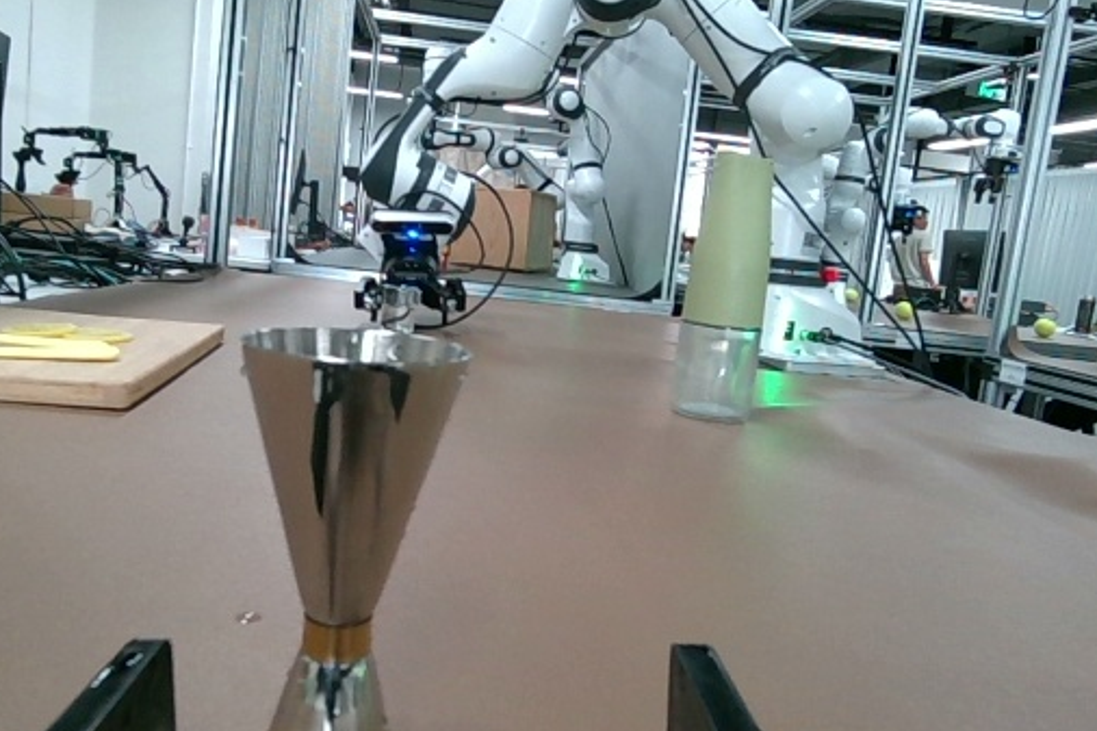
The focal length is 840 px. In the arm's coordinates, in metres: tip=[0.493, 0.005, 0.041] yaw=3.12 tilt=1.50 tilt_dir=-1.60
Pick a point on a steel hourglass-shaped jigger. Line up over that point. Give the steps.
Steel hourglass-shaped jigger: at (343, 460)
Spot straight below the gripper: below the picture
Error right in the picture ≈ -0.019 m
Error up in the picture ≈ -0.002 m
Picture right, in the arm's axes = (cos(yaw), sin(yaw)) = (cos(3.12), sin(3.12)) = (-1.000, 0.022)
Picture up, in the arm's axes = (-sin(yaw), cos(yaw)) = (-0.022, -1.000)
Move = error right * picture right + error up * picture up = -0.019 * (-1.000, 0.022) + (-0.002) * (-0.022, -1.000) = (0.019, 0.002) m
New position = tip + move = (0.493, 0.005) + (0.019, 0.002) = (0.512, 0.007) m
Distance to move = sqrt(0.019^2 + 0.002^2) = 0.019 m
Lined up to begin with (within 0.02 m)? 0.019 < 0.02, so yes
